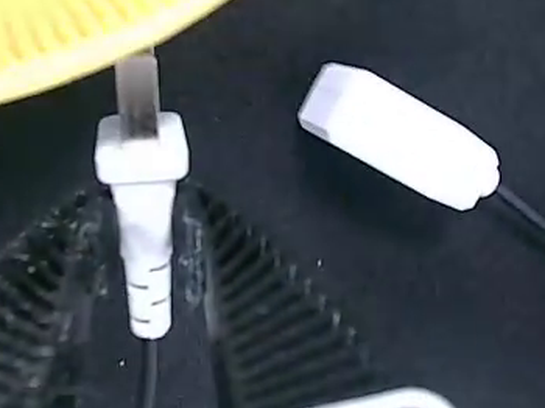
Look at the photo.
Prompt: How much jaw opening does the small white plug at <352, 109> require (centimeters)?
Response: 2.0 centimetres.

Prompt: Give the depth of the small white plug at <352, 109> relative to the camera. Measure in centimeters.
Response: 18.1 centimetres.

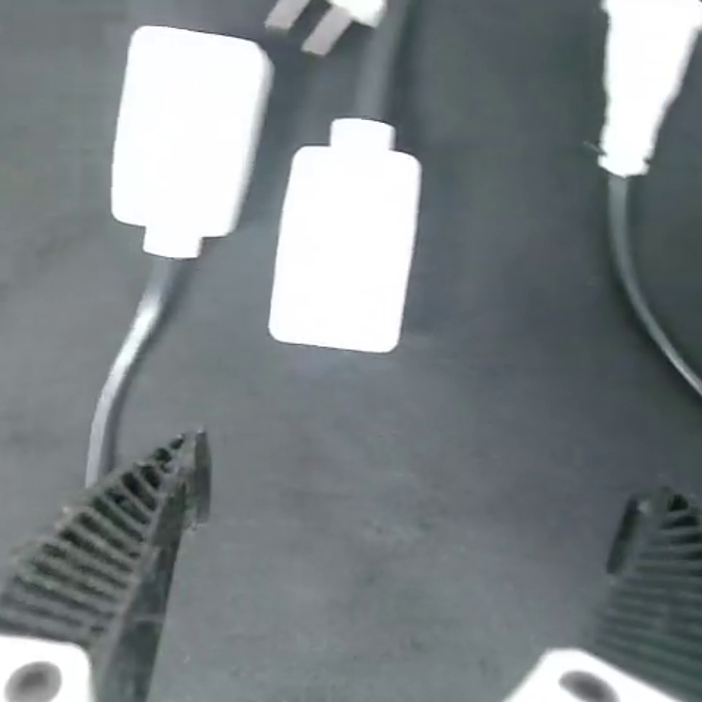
Prompt: How much jaw opening does the plug at <198, 87> require (centimeters)?
Response: 3.9 centimetres.

Prompt: Give the depth of the plug at <198, 87> relative to the camera. Measure in centimeters.
Response: 17.3 centimetres.

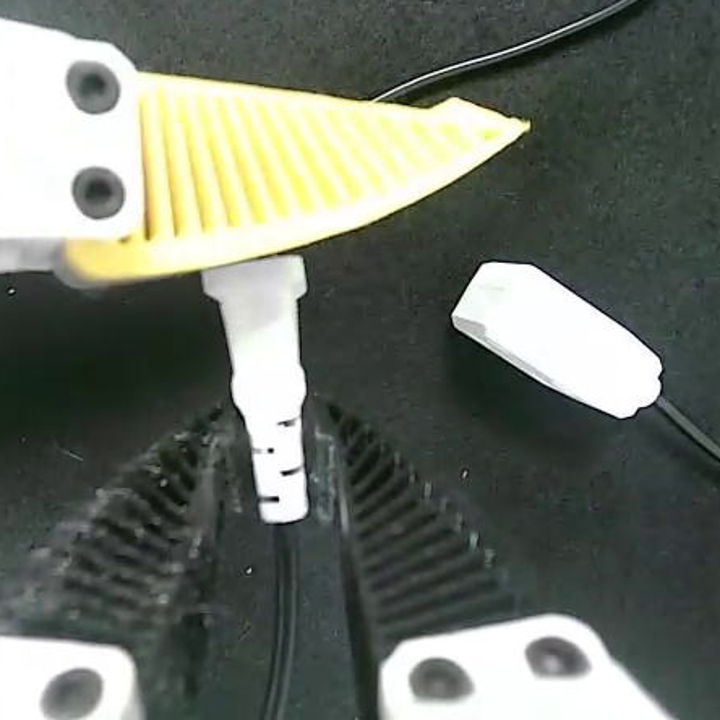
Prompt: How much jaw opening does the white plug at <535, 323> require (centimeters)?
Response: 2.3 centimetres.

Prompt: Give the depth of the white plug at <535, 323> relative to the camera. Measure in centimeters.
Response: 17.9 centimetres.

